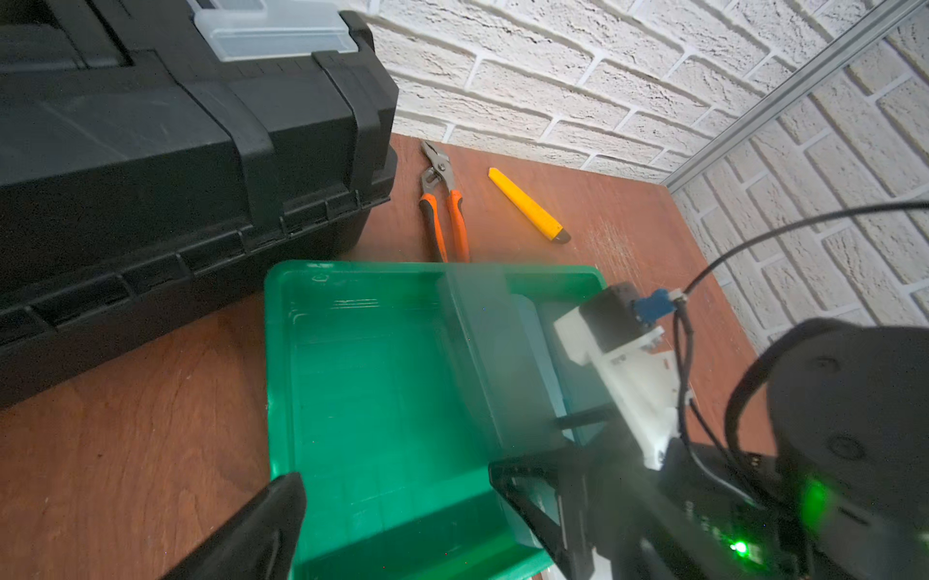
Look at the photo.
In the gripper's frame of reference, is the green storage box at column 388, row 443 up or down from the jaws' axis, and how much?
Down 5.7 in.
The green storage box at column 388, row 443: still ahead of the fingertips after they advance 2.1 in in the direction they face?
Yep.
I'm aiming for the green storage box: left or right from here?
Left.
